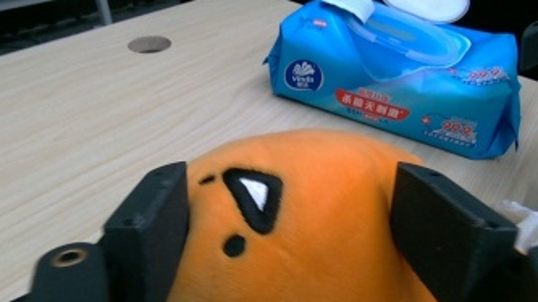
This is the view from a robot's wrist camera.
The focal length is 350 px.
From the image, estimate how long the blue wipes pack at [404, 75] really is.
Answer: 0.193 m
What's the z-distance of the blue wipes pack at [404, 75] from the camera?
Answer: 0.266 m
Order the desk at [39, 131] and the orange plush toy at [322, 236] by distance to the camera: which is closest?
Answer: the orange plush toy
